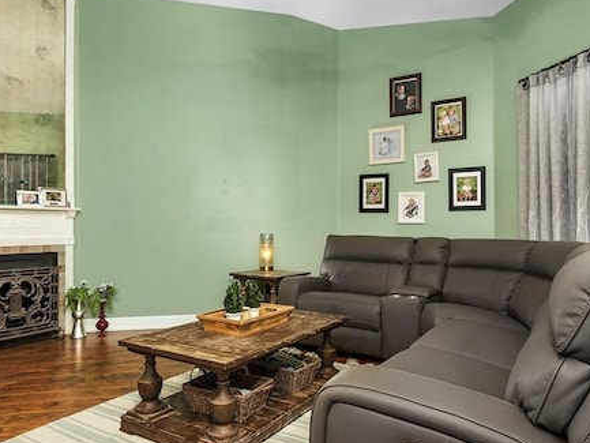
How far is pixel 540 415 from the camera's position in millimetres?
1004

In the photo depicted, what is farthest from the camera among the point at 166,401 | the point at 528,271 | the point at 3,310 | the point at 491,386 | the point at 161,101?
the point at 161,101

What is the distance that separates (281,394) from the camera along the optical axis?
2.35m

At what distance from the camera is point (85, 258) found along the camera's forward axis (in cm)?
406

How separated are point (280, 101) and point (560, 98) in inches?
102

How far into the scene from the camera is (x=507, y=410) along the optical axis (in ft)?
3.39

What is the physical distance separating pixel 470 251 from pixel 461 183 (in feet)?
3.25

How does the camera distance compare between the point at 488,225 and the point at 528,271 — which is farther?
the point at 488,225

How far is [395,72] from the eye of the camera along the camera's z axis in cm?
442

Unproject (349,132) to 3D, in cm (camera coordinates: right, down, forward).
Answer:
(60, -96, 466)

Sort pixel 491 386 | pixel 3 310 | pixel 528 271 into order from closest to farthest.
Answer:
pixel 491 386 < pixel 528 271 < pixel 3 310

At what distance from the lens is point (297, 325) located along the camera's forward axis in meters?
2.45

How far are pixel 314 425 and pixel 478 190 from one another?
3.41 m

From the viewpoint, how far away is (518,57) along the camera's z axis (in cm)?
367

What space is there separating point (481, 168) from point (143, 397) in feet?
11.2

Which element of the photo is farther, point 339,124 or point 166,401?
point 339,124

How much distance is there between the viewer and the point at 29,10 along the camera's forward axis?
3888 millimetres

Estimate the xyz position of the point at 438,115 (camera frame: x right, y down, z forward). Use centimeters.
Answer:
(143, -105, 419)

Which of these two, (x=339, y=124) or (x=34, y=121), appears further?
(x=339, y=124)

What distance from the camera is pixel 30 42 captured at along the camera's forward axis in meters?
3.90

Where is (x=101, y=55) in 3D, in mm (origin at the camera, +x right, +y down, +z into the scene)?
(-1813, -1559, 4144)

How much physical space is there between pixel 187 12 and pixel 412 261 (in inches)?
128

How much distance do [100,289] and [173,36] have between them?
2542mm
